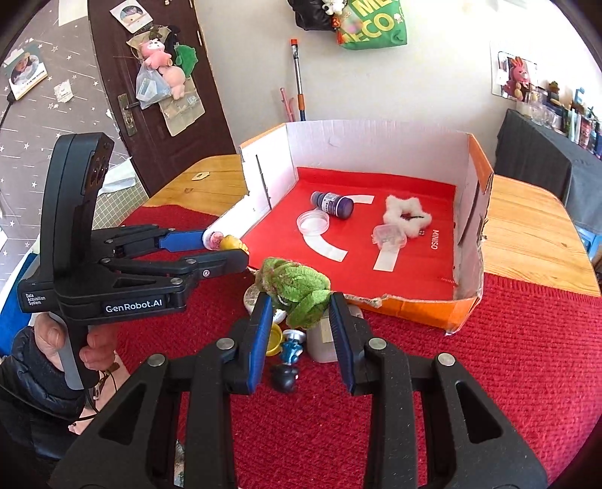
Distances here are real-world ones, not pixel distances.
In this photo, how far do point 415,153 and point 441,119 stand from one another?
3.394ft

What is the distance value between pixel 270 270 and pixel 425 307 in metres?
0.11

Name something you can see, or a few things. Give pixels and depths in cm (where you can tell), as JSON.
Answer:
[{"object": "yellow cap", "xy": [274, 338]}, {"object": "green scrunchie", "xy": [297, 287], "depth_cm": 11.0}, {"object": "doll", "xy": [231, 242], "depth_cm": 17.9}]

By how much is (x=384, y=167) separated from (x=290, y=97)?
4.036 feet

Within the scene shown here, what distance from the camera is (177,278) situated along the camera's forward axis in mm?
112

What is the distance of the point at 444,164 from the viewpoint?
10.01 inches

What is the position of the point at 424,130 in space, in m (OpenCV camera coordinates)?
(0.162, -0.142, 0.245)

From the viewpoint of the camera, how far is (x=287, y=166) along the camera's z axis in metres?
0.37

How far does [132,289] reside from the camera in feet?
0.31

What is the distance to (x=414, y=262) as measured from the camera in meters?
0.22

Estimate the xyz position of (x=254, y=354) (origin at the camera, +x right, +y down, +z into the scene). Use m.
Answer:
(-0.015, 0.039, 0.071)

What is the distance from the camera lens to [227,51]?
113.5cm

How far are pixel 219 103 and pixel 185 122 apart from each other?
0.37m

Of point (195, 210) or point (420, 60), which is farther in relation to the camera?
point (420, 60)

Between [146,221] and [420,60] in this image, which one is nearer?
[146,221]

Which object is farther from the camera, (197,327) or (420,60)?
(420,60)

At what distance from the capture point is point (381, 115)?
1095 mm

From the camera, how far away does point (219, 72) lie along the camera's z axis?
1276mm
